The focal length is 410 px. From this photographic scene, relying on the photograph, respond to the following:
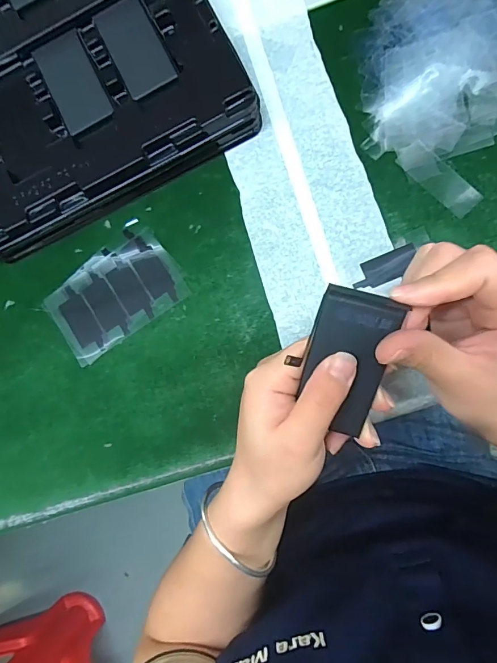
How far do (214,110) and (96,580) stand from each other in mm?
1537

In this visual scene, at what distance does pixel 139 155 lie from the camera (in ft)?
0.913

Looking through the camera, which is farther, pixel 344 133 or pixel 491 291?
pixel 344 133

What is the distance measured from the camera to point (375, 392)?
0.214m

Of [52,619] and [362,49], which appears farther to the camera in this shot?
[52,619]

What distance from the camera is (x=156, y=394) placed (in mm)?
288

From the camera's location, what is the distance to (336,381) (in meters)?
0.201

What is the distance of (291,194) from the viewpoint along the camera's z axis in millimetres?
295

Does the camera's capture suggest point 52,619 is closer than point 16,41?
No

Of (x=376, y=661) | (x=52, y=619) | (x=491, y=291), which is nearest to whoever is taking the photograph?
(x=491, y=291)

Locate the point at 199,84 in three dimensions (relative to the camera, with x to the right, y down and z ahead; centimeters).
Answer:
(-3.3, -16.6, 27.8)

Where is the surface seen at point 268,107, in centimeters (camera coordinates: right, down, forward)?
(1.5, -16.5, 30.5)

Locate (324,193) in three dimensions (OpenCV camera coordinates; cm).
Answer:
(5.4, -9.8, 29.2)

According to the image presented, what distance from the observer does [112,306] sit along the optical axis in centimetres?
30.2

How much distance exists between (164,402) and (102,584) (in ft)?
4.617

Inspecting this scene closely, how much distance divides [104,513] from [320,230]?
4.792 ft

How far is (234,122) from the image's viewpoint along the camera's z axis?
11.10 inches

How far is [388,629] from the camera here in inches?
9.19

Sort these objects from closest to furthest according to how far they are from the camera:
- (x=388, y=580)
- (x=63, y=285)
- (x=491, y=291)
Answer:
(x=491, y=291) < (x=388, y=580) < (x=63, y=285)

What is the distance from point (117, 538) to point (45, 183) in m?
1.449

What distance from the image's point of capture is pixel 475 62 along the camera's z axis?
0.285 metres

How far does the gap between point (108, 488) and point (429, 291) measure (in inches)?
9.46

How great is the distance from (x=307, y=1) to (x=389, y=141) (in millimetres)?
126
